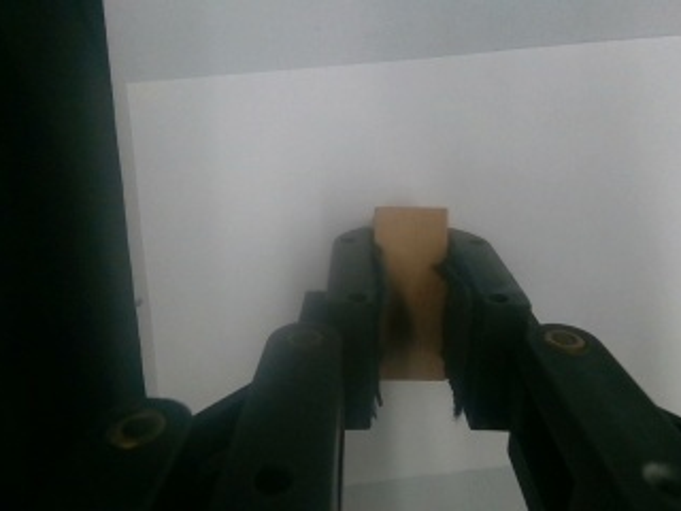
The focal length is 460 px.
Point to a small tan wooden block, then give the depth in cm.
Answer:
(409,241), 9.4 cm

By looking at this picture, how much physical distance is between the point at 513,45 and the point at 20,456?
0.160 meters

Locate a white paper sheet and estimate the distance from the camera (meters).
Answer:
(558, 160), 0.113 meters

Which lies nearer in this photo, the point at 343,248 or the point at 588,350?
the point at 588,350

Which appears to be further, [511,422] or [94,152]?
[94,152]

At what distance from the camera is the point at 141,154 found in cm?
11.6

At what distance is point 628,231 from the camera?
113mm

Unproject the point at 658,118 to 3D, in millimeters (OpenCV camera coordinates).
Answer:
(81, -35, 112)

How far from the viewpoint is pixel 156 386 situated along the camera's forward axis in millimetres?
116

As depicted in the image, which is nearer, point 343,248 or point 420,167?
point 343,248

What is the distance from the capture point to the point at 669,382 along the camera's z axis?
0.113 metres

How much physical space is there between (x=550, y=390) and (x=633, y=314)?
6.8 cm

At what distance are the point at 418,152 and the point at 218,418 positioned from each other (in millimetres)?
77

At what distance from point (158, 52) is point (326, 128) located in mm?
45

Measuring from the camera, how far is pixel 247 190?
115mm

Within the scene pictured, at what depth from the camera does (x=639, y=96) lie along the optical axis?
112 mm

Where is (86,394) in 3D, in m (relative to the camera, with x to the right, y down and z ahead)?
(-0.063, 0.035, 0.118)

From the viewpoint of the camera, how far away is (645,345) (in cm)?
11.3

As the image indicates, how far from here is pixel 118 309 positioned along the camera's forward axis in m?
0.117
